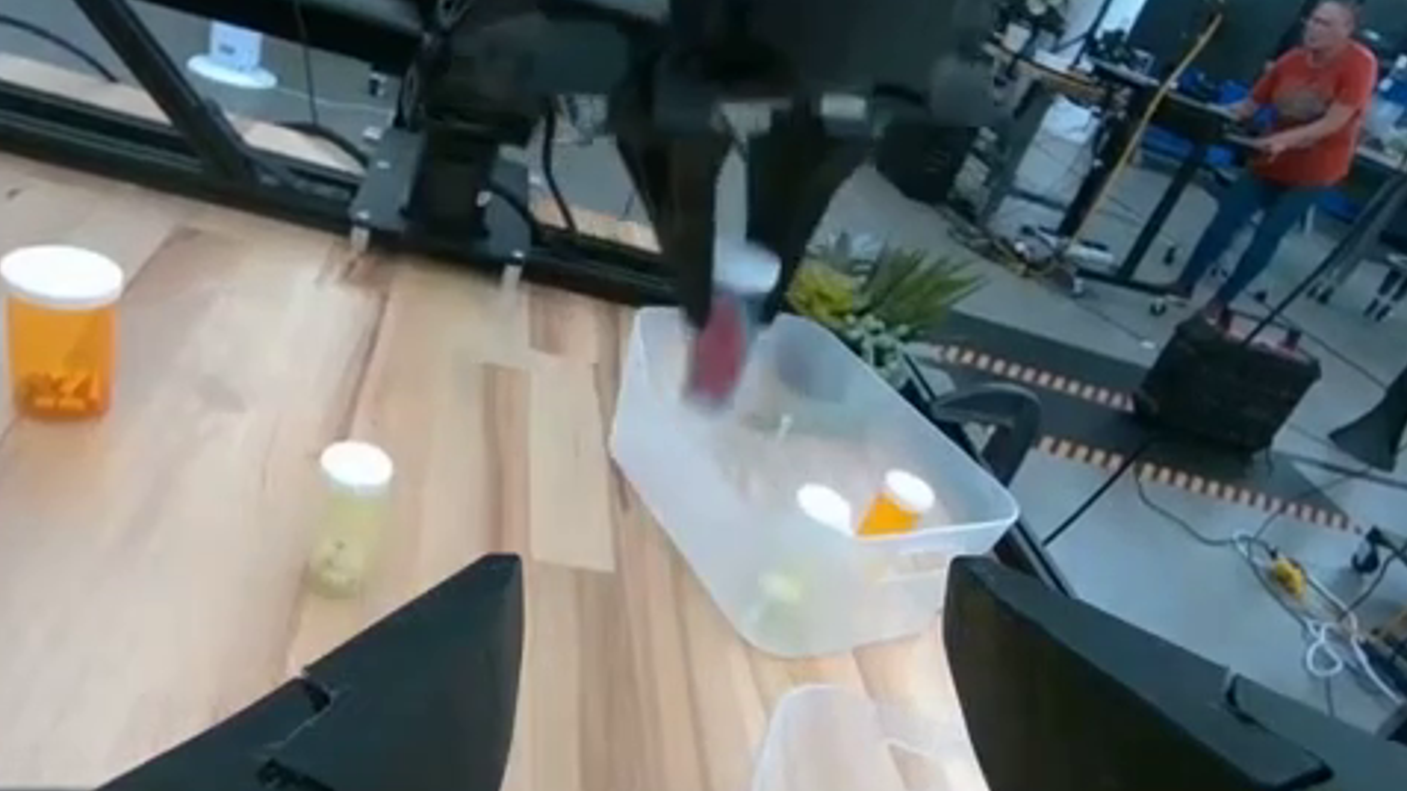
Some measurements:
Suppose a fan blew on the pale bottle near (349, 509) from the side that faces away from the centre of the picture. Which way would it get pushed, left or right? right
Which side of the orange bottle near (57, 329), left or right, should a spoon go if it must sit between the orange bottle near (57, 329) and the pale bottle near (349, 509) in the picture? right
